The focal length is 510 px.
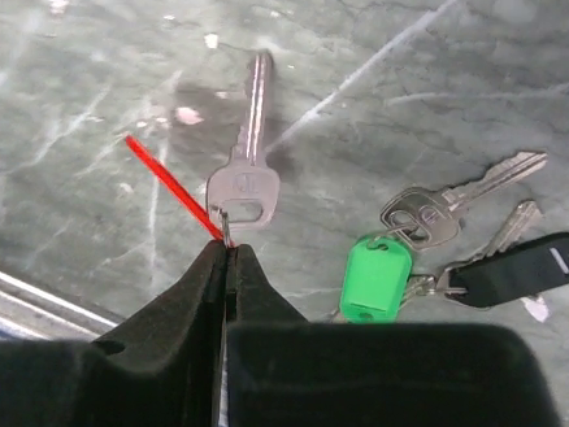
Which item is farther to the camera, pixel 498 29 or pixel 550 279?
pixel 550 279

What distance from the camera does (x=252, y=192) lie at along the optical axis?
168 mm

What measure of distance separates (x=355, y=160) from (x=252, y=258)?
5.2cm

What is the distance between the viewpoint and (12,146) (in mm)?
193

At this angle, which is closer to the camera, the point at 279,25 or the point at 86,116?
the point at 279,25

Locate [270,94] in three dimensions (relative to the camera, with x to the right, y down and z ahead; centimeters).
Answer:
(-0.4, -3.7, 15.6)

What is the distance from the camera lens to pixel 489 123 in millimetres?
149

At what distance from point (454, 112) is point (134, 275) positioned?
15.7 centimetres

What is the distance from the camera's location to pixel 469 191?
16.5 cm

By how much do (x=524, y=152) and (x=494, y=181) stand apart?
13 mm

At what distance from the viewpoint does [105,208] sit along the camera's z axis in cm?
20.6

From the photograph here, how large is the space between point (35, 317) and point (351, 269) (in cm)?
18.8

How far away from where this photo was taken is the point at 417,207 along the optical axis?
0.173 metres

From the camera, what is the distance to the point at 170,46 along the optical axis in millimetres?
151

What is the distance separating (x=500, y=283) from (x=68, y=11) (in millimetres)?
170

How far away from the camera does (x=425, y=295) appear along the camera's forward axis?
0.200 metres

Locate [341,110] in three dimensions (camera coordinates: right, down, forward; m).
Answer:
(0.017, -0.031, 0.155)

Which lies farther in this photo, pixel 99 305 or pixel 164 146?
pixel 99 305

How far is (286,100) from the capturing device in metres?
0.157

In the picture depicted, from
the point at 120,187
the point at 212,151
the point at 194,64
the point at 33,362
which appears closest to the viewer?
the point at 33,362

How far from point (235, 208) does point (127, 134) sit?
4.7cm

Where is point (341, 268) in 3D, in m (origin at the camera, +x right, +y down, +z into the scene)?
(0.022, 0.021, 0.201)

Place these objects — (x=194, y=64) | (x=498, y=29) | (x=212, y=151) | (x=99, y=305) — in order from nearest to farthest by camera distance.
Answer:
1. (x=498, y=29)
2. (x=194, y=64)
3. (x=212, y=151)
4. (x=99, y=305)
